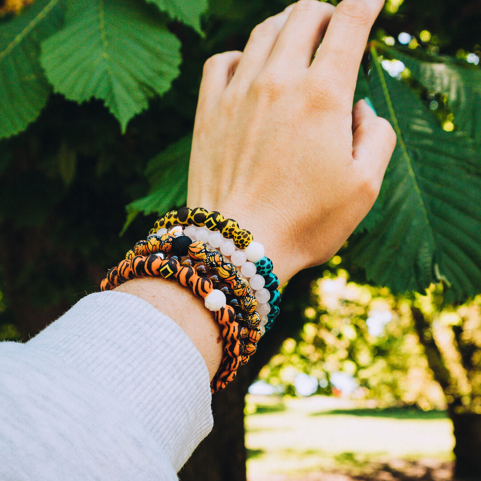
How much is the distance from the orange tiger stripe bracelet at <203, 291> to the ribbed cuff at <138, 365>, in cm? Approximately 5.0 cm.
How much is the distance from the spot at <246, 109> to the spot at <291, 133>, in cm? Approximately 3.6 cm.
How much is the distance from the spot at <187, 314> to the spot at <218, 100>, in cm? Approximately 15.4 cm.
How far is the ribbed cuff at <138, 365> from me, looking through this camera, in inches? Approximately 10.6 in.
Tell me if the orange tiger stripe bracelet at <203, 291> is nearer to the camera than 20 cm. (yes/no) No.
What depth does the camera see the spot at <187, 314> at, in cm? Approximately 30.0 cm.
